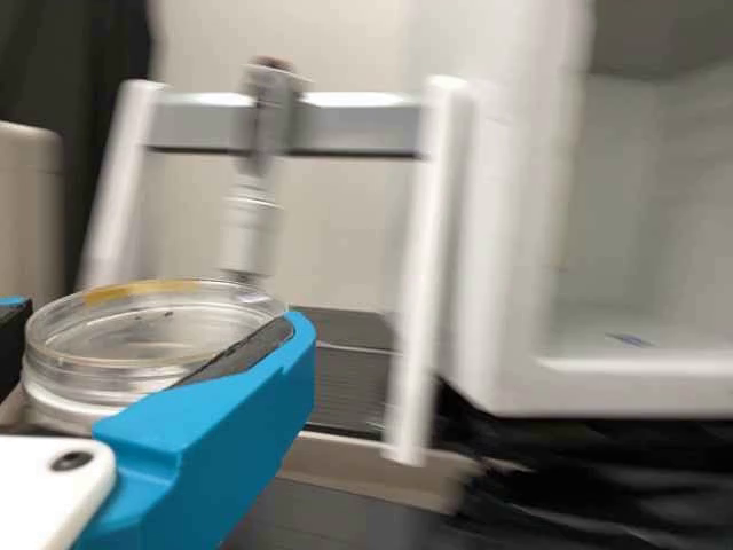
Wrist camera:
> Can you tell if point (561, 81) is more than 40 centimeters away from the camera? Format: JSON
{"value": false}
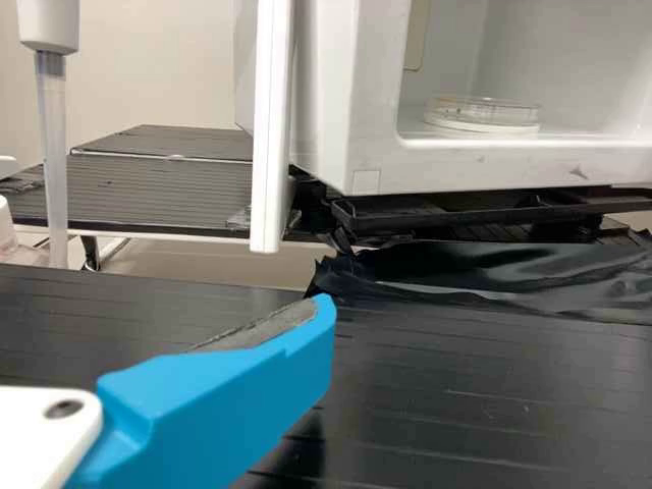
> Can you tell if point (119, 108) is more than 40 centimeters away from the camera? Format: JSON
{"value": true}
